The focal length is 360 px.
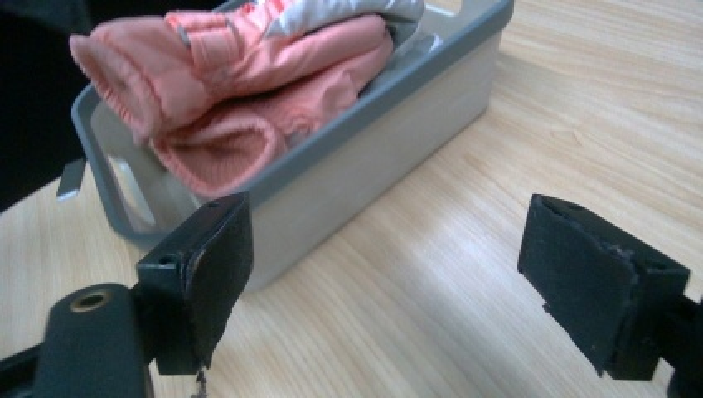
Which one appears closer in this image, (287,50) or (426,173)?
(287,50)

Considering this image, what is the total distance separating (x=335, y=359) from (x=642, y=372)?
155mm

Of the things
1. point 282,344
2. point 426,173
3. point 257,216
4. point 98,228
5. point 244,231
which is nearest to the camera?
point 244,231

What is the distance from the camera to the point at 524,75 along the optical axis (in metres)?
0.293

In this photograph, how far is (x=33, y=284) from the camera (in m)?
0.281

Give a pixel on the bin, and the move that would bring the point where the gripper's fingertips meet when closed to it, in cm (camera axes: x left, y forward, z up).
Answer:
[373, 158], offset (-0.5, 10.5, 3.1)

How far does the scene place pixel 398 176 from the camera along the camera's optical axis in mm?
251

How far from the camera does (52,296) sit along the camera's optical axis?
0.887ft

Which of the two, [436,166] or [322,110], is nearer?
[322,110]

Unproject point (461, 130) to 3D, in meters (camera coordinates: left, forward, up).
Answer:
(-0.083, 0.269, 0.051)

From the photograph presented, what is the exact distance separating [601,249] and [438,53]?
15.0cm

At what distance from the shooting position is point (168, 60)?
0.165 m

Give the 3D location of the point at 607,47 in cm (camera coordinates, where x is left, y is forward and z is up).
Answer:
(-20.9, 29.0, 12.3)

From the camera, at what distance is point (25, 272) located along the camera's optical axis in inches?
11.43

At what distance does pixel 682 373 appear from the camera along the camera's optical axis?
0.059m

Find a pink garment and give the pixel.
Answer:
[267,75]

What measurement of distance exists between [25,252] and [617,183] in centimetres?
45.1

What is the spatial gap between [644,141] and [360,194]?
187mm

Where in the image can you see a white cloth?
(332, 12)

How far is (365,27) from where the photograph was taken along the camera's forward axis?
0.679ft
